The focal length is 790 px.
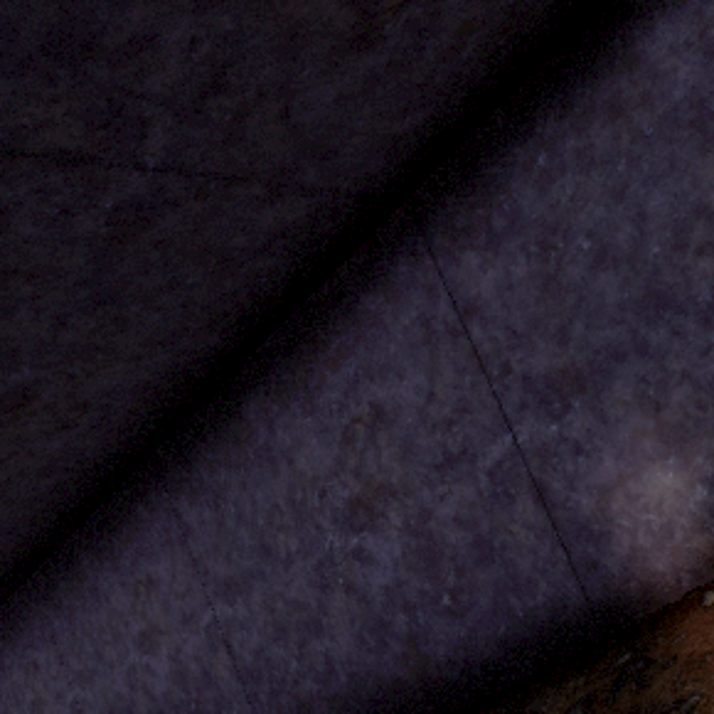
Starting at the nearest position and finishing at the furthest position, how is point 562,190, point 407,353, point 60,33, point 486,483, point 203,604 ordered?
point 60,33 → point 562,190 → point 486,483 → point 407,353 → point 203,604

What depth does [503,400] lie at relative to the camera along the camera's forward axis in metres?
4.78

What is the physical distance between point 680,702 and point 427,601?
102 inches

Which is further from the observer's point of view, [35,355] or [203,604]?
[203,604]

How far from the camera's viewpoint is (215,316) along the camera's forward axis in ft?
18.7

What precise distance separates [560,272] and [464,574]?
6.72ft

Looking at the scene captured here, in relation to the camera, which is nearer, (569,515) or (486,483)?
(569,515)

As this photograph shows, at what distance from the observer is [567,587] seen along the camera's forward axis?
4493 millimetres

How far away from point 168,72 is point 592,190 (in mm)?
2153

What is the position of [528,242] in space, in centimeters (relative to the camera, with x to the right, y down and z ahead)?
(99, -60, 462)

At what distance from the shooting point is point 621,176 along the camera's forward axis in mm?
4194

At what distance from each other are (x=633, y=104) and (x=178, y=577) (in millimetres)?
5903

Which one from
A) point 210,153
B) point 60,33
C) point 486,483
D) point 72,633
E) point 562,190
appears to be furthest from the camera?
point 72,633

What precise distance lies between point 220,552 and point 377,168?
3.95 metres

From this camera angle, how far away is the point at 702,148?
3.89 m

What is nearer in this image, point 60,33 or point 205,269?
point 60,33

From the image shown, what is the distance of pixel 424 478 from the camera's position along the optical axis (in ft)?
17.3

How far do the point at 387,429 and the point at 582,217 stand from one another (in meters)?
1.96

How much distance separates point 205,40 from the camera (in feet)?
11.4

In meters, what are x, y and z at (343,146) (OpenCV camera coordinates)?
(-0.05, -1.05, 4.49)

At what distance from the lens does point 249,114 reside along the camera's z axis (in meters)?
3.97

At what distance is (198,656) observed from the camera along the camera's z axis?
7631 mm

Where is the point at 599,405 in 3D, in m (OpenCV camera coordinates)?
(1.36, 0.29, 4.31)
